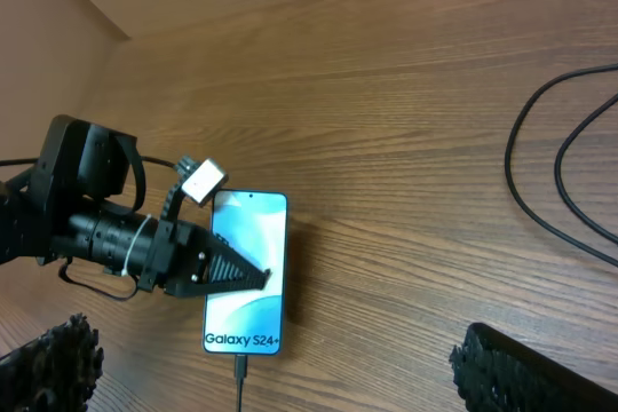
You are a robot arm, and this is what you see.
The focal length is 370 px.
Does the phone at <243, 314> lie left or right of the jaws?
Left
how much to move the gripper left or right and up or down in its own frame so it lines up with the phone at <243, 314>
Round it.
0.04 meters left, 0.17 meters down
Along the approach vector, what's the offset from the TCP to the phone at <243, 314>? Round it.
About 0.21 meters
